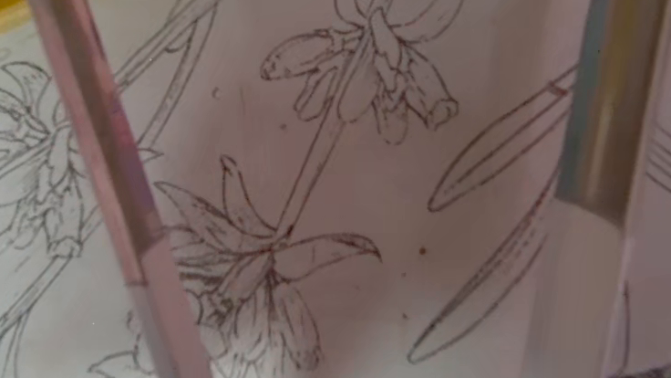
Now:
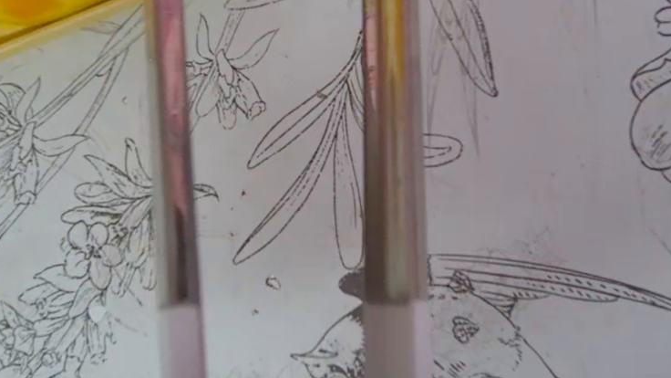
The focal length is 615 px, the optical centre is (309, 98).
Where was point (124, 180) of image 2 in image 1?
[223, 224]
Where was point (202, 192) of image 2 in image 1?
[348, 250]
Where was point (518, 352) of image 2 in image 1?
out of view
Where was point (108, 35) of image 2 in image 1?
out of view
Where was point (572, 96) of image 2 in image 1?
out of view
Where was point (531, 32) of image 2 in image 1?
out of view
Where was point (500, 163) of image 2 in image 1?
out of view
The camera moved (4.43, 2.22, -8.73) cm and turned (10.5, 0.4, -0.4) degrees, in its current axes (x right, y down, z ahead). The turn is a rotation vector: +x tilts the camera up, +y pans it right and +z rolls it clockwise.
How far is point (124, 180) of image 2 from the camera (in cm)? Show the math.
Same point in image 1: (223, 224)
Lens distortion: small, but non-square pixels can throw off triangulation
Depth by eye ≈ 21.2 cm
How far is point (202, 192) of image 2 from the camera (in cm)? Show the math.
Same point in image 1: (348, 250)
Lens distortion: small, but non-square pixels can throw off triangulation
Depth by eye ≈ 20.8 cm
